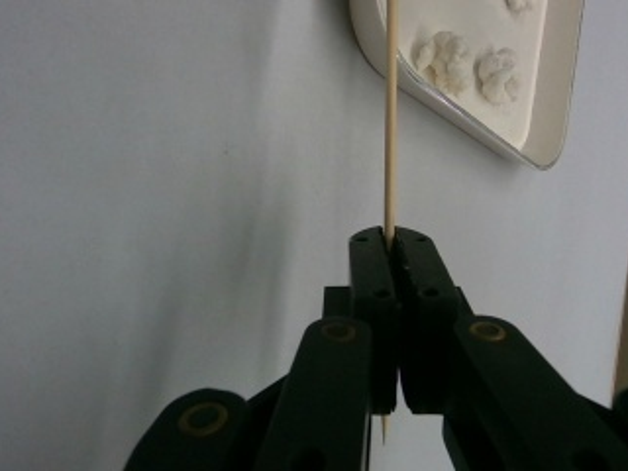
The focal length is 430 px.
What's the camera's distance to the spot at pixel (34, 373)?
[A] 3.6 inches
[B] 7.8 inches
[C] 17.0 inches
[D] 1.6 inches
A
What distance is the tray at (562, 89) from the camera at?
[A] 4.1 inches
[B] 8.4 inches
[C] 2.0 inches
[D] 0.9 inches
B
Tell me which of the spot at pixel (434, 440) and the spot at pixel (146, 354) sits nearer to the lens.
[A] the spot at pixel (434, 440)
[B] the spot at pixel (146, 354)
B
The spot at pixel (515, 299): more than 21 inches from the lens or not?
[A] No
[B] Yes
A
Compute the depth of the spot at pixel (493, 112) in camera coordinates.
[A] 7.6 inches
[B] 4.7 inches
A
the depth at the spot at pixel (18, 22)?
[A] 3.4 inches
[B] 12.1 inches
[C] 6.4 inches
[D] 1.8 inches
A
Could you estimate how far the spot at pixel (89, 369) is from the camera?
[A] 6.4 inches
[B] 3.8 inches
B
